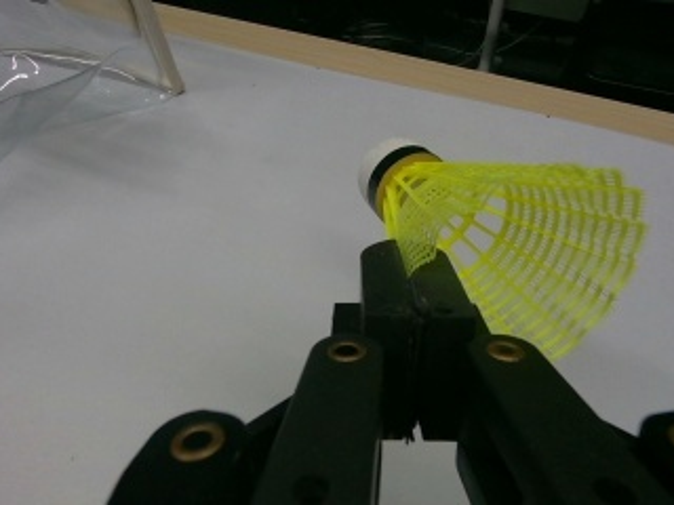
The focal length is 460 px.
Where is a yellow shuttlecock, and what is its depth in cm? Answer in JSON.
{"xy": [538, 226], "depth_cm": 13.7}
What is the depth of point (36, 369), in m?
0.21
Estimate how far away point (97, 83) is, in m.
0.39
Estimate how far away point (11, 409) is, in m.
0.20
